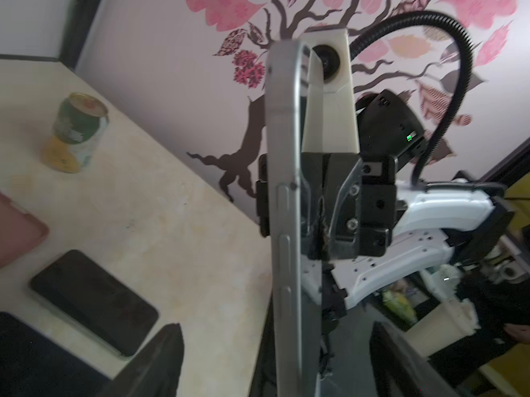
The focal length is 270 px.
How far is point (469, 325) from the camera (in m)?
0.677
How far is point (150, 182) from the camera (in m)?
0.574
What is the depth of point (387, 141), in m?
0.249
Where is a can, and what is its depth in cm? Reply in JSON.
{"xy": [80, 124], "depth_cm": 41.1}
